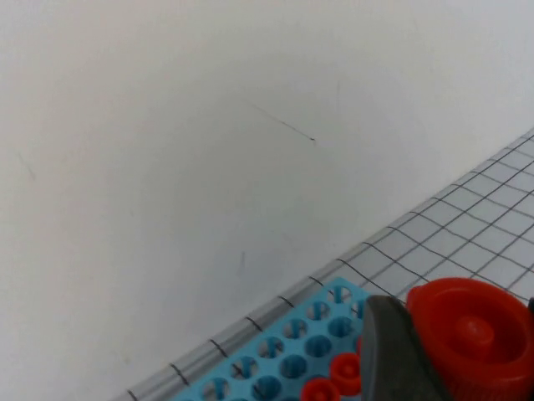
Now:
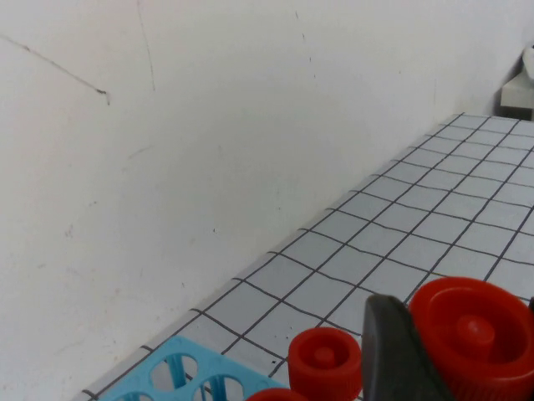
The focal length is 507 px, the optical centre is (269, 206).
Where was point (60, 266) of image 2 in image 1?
[278, 232]
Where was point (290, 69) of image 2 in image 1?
[419, 109]
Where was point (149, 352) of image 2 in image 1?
[314, 281]
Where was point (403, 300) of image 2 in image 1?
[476, 272]
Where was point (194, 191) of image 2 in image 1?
[349, 190]
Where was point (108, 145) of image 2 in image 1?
[309, 168]
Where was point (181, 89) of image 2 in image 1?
[351, 133]
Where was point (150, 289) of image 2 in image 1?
[317, 246]
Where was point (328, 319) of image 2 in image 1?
[424, 277]
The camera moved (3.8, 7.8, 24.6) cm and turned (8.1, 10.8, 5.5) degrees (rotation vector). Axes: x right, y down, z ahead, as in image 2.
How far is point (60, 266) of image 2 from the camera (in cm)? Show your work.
In image 1: (278, 232)
Lens distortion: small
With the camera's turn undone = (278, 232) rotated by (-8.1, -10.8, -5.5) degrees = (187, 310)
Disparity in x = 187 - 60 = 127 px
Pixels from centre = 187 - 269 = -82 px
Depth = (focal length * move right - pixels from centre * move ahead) / disparity = (507 * 3.8 - (-82) * 24.6) / 127 = (1926.6 - (-2017.2)) / 127 = 3943.8 / 127 = 31.1 cm
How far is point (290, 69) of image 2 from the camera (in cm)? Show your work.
In image 1: (419, 109)
Lens distortion: small
With the camera's turn undone = (419, 109) rotated by (-8.1, -10.8, -5.5) degrees = (312, 175)
Disparity in y = 175 - 69 = 106 px
Pixels from centre = 175 - 206 = -31 px
Depth = (focal length * move down - pixels from centre * move ahead) / disparity = (507 * 7.8 - (-31) * 24.6) / 106 = (3954.6 - (-762.6)) / 106 = 4717.2 / 106 = 44.5 cm
